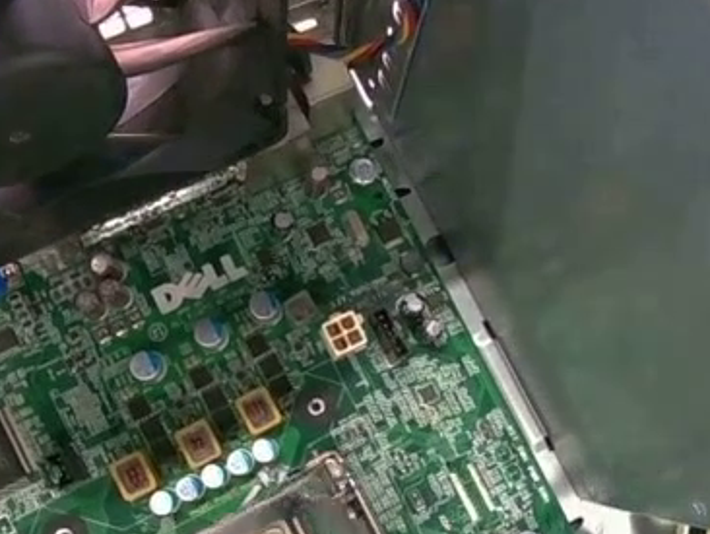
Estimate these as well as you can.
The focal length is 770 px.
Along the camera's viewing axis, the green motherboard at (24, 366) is 21 centimetres out.
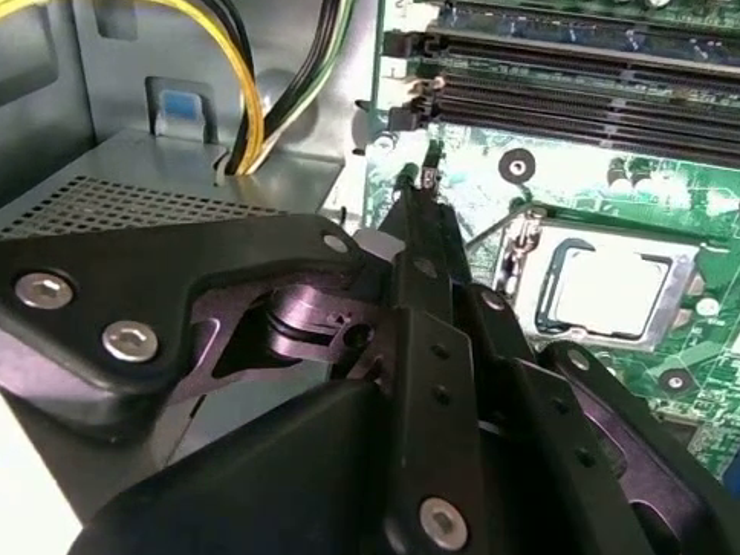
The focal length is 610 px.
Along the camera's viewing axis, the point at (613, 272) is 20 centimetres out.
